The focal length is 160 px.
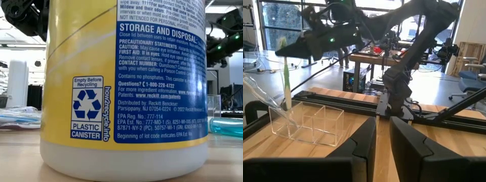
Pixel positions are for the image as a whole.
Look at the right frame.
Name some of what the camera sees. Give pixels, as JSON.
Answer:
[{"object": "wrapped green toothbrush", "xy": [287, 83]}]

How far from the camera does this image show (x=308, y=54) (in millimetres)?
399

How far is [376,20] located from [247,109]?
0.467 meters

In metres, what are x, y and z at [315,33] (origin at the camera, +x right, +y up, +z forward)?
(-0.113, 0.134, 0.382)

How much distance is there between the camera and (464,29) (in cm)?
369.9

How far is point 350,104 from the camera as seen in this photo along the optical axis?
0.630m

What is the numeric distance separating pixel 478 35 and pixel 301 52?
445.0cm

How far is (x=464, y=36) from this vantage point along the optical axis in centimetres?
374.4

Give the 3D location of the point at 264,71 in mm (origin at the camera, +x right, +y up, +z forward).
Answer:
(-2231, 446, 3698)

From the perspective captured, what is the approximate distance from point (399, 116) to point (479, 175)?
20.40 inches

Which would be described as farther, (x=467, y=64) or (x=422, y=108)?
(x=467, y=64)

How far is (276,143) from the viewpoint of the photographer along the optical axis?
0.407 meters

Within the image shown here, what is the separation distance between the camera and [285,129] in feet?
1.441

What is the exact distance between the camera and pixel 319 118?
0.528m

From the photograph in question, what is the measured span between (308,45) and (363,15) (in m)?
0.155

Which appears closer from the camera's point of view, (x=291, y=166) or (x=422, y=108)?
(x=291, y=166)

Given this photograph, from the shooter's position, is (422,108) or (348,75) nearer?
(422,108)

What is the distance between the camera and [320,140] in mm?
431
